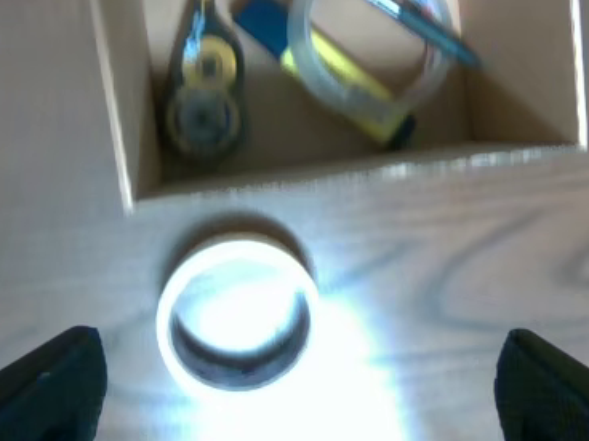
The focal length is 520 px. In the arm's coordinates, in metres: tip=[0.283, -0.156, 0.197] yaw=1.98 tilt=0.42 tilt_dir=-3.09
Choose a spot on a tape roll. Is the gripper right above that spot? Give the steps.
Tape roll: pixel (240, 277)
Where the gripper would land: (240, 207)
Gap right in the image ≈ 0.000 m
Gap up in the image ≈ -0.042 m
Image right, in the arm's axes = (cos(yaw), sin(yaw)) = (cos(1.98), sin(1.98)) = (-0.398, 0.917)
Image up, in the arm's axes = (-sin(yaw), cos(yaw)) = (-0.917, -0.398)
Move = gap right · image right + gap up · image up = 0.000 · (-0.398, 0.917) + (-0.042) · (-0.917, -0.398) = (0.039, 0.017) m
Goal = tip + move = (0.283, -0.156) + (0.039, 0.017) = (0.322, -0.139) m
Length of the move = √(0.039² + 0.017²) = 0.043 m
Lined up (within 0.02 m)? 0.043 ≥ 0.02, so no
